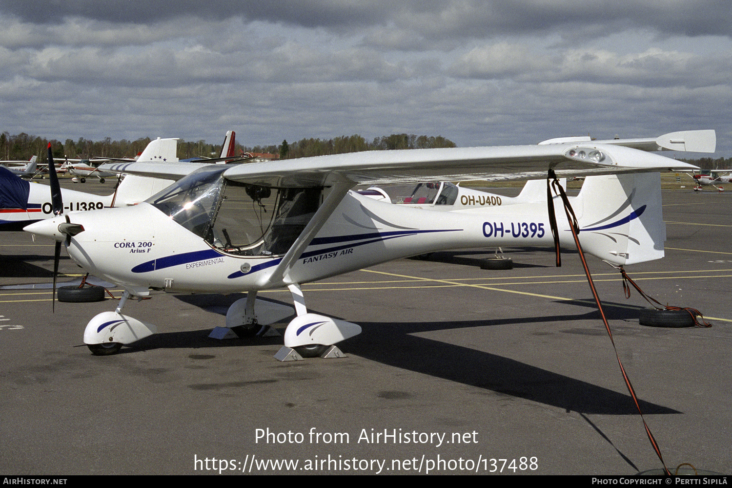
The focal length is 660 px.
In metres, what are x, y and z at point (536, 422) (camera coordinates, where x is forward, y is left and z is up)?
(5.56, -1.42, -1.49)

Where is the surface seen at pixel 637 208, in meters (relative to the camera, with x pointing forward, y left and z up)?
(9.46, -3.87, 0.50)

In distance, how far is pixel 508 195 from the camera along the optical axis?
2233 inches

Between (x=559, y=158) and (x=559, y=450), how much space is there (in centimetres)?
219

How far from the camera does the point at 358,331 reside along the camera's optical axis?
787cm

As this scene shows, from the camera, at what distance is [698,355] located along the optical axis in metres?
7.80

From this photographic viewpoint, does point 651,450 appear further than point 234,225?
No

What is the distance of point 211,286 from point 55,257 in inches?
76.1

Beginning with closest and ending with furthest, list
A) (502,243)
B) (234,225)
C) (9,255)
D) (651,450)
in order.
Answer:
(651,450) → (234,225) → (502,243) → (9,255)

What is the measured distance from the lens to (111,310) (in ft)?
35.1

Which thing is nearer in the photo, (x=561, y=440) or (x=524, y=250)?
(x=561, y=440)

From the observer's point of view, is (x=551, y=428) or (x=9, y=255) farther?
(x=9, y=255)

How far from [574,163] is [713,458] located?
2373 millimetres

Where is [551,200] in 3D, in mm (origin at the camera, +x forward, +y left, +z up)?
(5863, -1638, 383)

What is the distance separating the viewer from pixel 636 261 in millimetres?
9484

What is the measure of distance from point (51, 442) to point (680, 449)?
4.70m

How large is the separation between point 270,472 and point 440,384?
258 centimetres

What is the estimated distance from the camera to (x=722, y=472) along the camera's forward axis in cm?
447

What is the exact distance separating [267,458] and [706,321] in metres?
7.57

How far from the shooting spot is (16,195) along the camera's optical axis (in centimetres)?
1514

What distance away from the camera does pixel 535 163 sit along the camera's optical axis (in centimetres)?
559

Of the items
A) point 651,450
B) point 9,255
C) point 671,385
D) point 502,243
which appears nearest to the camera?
point 651,450

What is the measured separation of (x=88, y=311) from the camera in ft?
34.4
